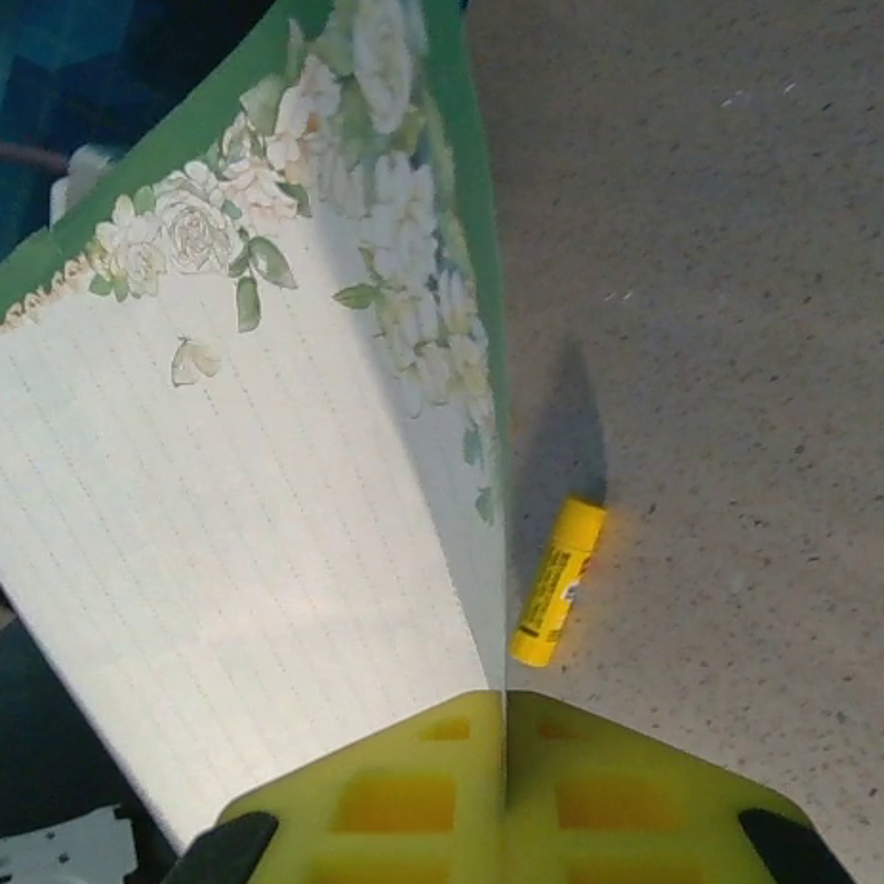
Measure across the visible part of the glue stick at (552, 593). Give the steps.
Physical size ≈ 9.7 cm
Edges: (525, 664), (587, 504)
Size in pixels = sqrt((587 - 525)^2 + (664 - 504)^2) = 172 px
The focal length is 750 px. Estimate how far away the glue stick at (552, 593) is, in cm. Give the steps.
Distance from the camera = focal length * physical size / size in pixels = 750 * 9.7 / 172 = 42.3 cm
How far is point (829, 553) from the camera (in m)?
0.326
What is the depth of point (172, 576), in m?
0.146
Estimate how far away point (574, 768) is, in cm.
7.1
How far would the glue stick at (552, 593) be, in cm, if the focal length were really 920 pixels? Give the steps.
Distance from the camera = focal length * physical size / size in pixels = 920 * 9.7 / 172 = 51.9 cm
